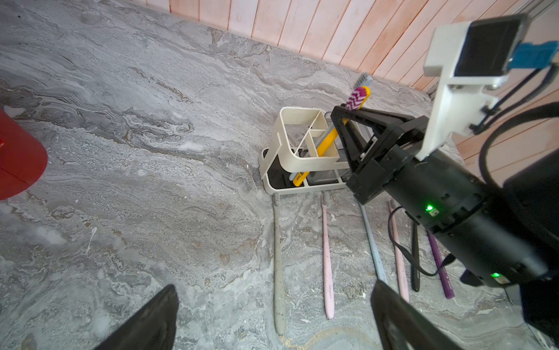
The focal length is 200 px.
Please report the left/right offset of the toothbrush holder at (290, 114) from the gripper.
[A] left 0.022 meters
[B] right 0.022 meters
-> B
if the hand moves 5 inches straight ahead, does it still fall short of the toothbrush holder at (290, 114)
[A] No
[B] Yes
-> B
